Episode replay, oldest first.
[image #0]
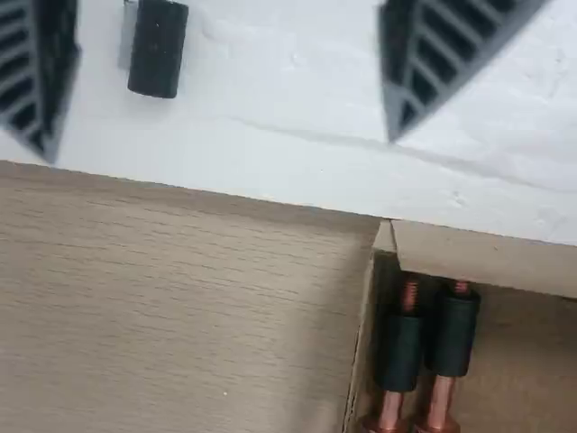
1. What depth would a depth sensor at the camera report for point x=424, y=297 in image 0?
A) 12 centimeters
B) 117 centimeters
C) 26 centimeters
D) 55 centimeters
C
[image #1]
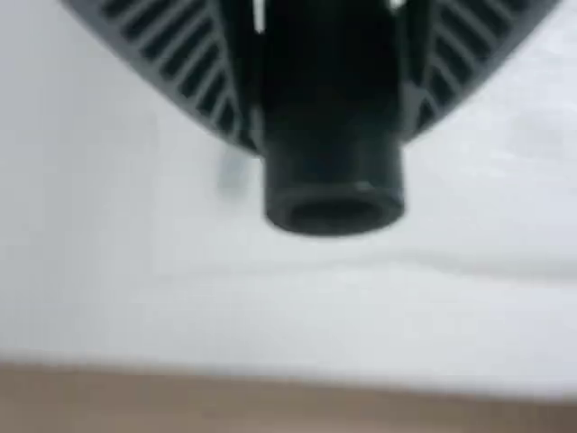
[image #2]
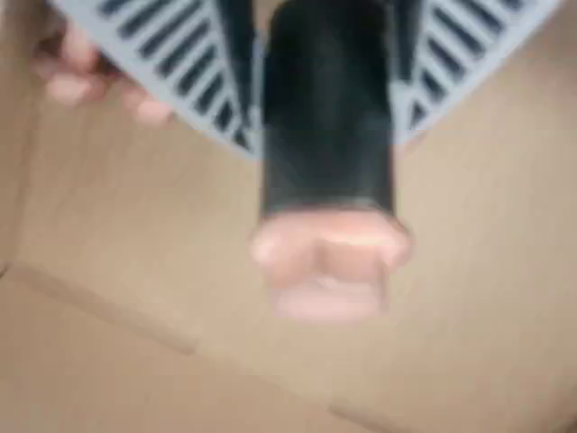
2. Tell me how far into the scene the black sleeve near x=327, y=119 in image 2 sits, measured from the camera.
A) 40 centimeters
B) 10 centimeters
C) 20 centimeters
B
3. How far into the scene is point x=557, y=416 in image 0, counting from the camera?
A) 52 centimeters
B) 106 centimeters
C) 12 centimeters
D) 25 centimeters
D
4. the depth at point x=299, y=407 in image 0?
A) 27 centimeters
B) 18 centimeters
A
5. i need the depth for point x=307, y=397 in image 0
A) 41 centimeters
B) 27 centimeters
B
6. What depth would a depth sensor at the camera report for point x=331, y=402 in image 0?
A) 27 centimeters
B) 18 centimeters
A
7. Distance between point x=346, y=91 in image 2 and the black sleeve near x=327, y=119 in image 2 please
1 centimeter.
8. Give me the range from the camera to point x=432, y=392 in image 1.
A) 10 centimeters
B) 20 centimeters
B
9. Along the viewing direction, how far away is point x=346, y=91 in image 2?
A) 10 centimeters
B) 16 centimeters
A
